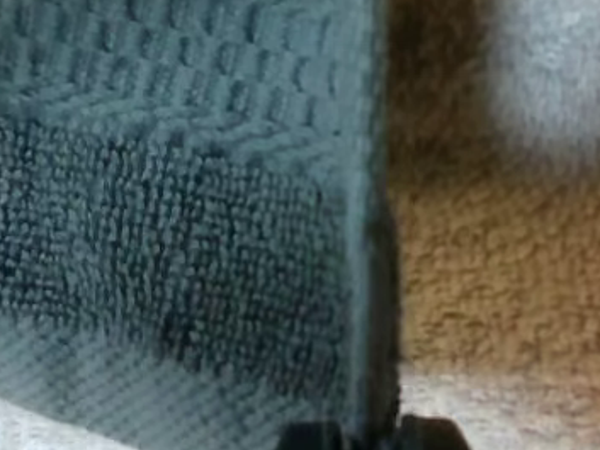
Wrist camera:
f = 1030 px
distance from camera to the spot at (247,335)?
15.1 cm
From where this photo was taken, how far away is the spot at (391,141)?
14.3 cm
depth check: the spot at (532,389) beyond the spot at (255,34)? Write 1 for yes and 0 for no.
1
